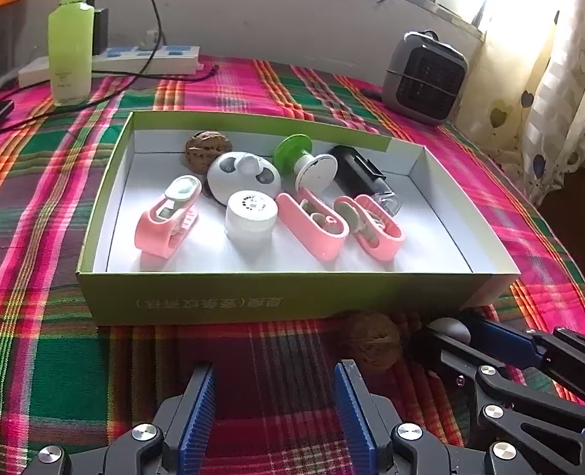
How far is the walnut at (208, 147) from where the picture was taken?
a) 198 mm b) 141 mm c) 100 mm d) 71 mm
a)
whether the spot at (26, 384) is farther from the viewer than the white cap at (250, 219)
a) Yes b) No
b)
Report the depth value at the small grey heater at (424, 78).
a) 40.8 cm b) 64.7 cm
a)
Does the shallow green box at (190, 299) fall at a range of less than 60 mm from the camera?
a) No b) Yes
a)
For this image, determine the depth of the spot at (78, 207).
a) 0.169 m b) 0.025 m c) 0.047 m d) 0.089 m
a)
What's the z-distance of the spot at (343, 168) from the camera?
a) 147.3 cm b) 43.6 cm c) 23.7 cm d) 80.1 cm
c)
